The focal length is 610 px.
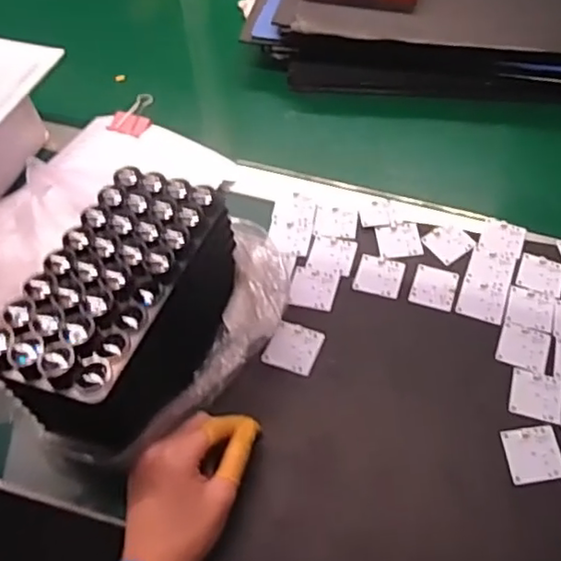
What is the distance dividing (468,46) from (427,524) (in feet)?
1.912

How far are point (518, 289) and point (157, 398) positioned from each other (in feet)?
1.186

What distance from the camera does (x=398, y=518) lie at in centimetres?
52.2

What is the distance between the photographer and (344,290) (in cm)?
63.8

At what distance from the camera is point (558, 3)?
77.1 centimetres

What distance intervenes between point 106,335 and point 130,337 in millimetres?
16

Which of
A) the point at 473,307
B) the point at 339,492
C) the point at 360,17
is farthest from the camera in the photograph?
the point at 360,17

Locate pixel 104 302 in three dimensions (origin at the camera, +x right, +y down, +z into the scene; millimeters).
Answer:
(-124, 12, 493)

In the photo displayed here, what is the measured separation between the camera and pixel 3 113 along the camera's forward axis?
27.28 inches

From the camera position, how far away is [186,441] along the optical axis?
1.694 ft

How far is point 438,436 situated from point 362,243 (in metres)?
0.218

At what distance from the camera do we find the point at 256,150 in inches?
41.69

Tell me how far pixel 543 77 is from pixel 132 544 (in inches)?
27.46

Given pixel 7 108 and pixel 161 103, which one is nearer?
pixel 7 108

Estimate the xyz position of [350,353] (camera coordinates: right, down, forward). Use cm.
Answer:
(7.1, 6.7, 60.1)

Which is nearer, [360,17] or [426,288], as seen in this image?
[426,288]

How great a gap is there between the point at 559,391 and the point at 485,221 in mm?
206

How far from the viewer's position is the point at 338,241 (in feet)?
2.204

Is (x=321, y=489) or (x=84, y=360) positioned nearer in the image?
(x=84, y=360)

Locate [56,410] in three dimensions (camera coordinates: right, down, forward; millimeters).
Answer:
(-166, 96, 540)

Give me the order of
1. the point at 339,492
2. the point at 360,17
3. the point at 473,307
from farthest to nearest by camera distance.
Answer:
the point at 360,17, the point at 473,307, the point at 339,492

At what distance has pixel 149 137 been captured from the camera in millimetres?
750

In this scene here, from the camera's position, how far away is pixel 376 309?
623mm
